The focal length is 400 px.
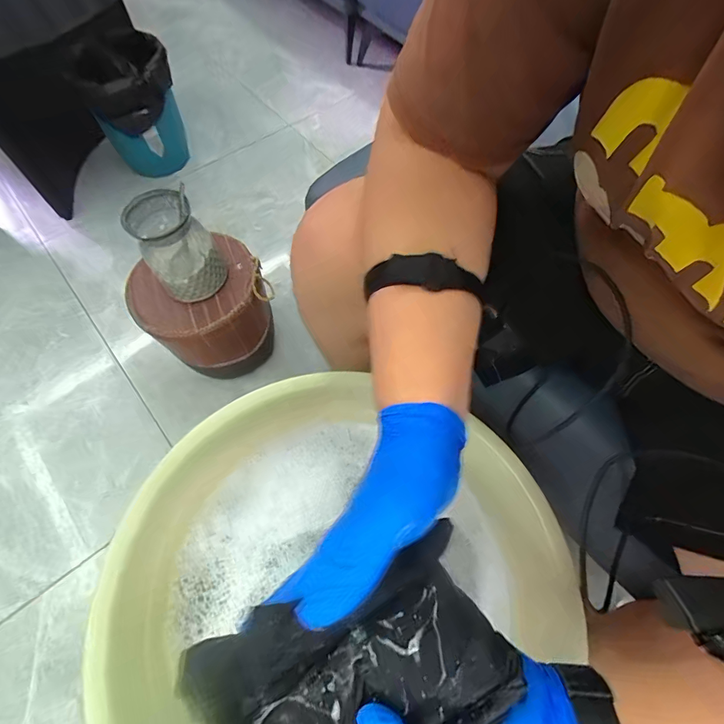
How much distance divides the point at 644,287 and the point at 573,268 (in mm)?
112

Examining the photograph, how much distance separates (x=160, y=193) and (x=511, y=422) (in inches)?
27.85

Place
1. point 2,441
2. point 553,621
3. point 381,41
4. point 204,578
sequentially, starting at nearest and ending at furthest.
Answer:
1. point 553,621
2. point 204,578
3. point 2,441
4. point 381,41

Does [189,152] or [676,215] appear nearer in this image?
[676,215]

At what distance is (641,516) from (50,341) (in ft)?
4.316

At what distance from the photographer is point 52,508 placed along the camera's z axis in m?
0.839

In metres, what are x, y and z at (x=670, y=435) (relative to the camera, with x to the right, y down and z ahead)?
(0.314, 0.075, 0.407)

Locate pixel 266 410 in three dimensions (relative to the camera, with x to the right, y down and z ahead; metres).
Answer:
(-0.105, 0.054, 0.440)

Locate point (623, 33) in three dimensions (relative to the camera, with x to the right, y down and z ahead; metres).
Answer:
(0.130, -0.163, 0.199)

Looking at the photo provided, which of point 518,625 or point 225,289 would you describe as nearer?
point 518,625

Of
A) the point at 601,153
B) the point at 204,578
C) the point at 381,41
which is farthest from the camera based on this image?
the point at 381,41

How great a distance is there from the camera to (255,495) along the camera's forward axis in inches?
18.15

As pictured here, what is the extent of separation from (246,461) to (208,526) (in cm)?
8.0

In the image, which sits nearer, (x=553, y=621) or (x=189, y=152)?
(x=553, y=621)

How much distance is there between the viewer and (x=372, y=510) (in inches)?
9.04

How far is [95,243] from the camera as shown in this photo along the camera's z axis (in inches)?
51.20

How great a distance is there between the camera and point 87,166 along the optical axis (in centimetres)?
193.9

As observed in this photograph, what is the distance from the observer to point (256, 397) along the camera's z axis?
0.431m

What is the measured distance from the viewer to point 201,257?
72.1 centimetres

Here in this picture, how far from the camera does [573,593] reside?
37.2 cm

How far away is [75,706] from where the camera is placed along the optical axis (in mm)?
688

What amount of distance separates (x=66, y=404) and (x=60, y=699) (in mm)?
580

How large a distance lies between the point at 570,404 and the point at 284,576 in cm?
37.2
